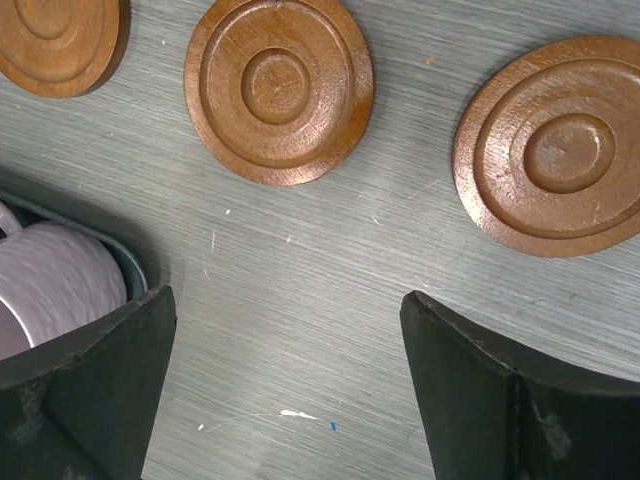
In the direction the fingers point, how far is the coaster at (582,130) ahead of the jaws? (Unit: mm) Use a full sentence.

Moving straight along its axis, the tool tip reaches the level of the coaster at (582,130) after 97 millimeters.

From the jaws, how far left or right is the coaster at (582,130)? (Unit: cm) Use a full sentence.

With respect to the gripper tips, the lateral displacement of the coaster at (582,130) is 14.5 centimeters to the right.

